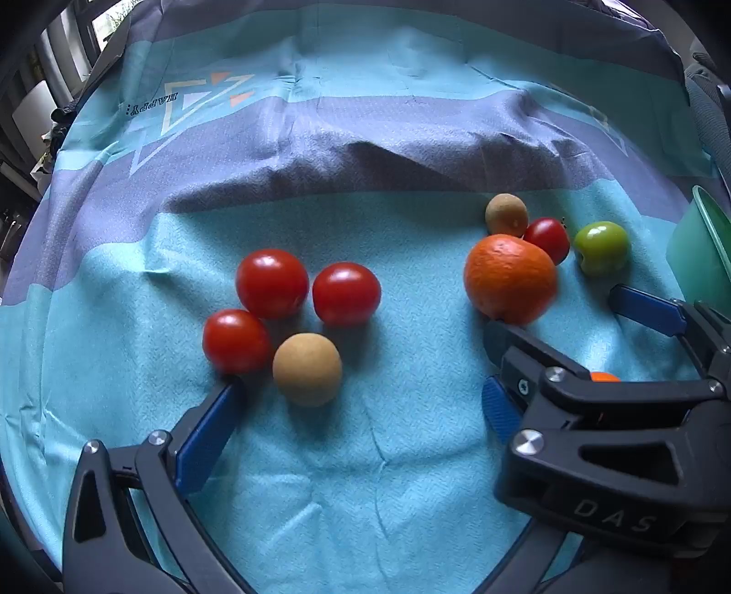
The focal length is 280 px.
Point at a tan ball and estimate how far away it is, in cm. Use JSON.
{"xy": [305, 368], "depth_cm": 9.3}
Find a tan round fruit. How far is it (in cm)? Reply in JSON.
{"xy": [506, 213], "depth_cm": 12.9}
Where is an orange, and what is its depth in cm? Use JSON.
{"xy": [511, 283], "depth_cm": 9.6}
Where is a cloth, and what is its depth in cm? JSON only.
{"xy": [361, 133], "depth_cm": 13.7}
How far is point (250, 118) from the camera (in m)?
0.179
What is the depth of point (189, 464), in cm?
6.2
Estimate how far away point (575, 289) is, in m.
0.130
